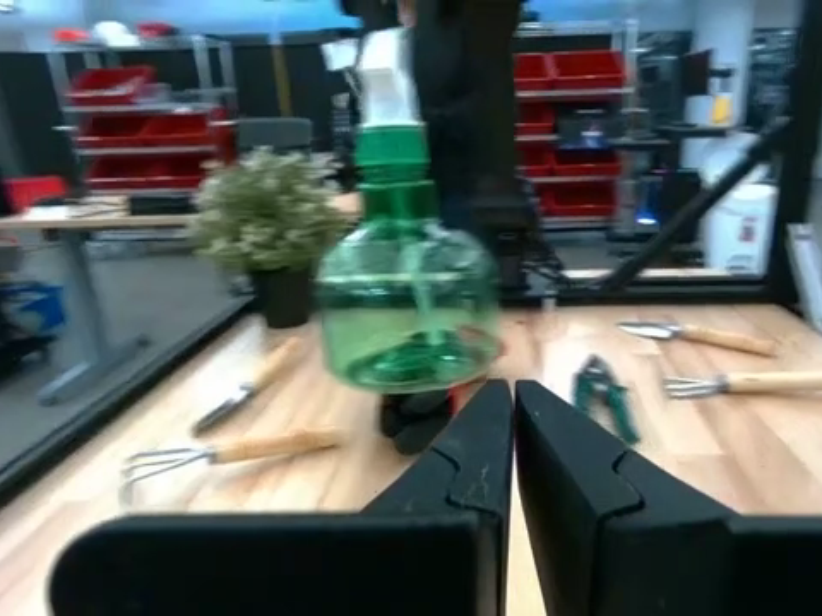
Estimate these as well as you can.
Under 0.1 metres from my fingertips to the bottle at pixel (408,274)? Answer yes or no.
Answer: No
